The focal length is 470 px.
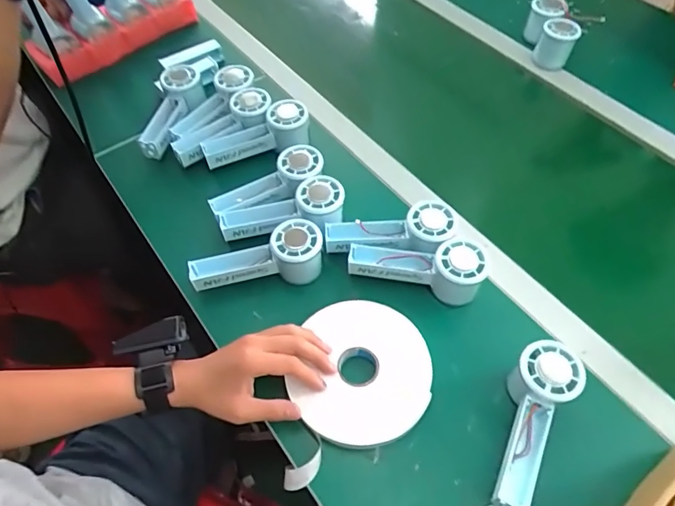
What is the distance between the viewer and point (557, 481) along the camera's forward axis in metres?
0.428

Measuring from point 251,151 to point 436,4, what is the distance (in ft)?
1.663

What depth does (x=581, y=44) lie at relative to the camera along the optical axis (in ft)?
2.693

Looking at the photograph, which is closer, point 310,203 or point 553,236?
point 310,203

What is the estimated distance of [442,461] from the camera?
0.450 metres

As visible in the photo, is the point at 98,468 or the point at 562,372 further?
the point at 98,468

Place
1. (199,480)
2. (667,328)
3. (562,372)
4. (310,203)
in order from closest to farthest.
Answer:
(562,372) → (310,203) → (199,480) → (667,328)

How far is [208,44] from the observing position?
78.1 cm

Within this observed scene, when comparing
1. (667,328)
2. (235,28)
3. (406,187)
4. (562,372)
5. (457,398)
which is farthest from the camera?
(667,328)

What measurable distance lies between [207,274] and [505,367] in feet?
1.109

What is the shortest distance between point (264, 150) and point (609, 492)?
557mm

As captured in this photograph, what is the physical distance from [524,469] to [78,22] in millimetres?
896

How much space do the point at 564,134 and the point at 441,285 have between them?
0.786 meters

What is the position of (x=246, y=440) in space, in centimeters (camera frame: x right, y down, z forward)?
(-22.3, 46.1, 116.1)

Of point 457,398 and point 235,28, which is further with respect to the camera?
point 235,28

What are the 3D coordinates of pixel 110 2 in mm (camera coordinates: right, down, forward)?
(-377, -416, 786)

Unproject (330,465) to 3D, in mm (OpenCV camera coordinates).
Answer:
(-7, 205, 455)

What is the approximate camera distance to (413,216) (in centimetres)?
54.8

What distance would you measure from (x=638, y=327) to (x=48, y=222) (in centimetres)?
150.1

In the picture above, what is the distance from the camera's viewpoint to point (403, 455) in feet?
1.489

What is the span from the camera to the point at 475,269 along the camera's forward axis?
50.1 cm

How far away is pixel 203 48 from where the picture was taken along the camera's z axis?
776 millimetres

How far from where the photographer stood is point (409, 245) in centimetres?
54.5
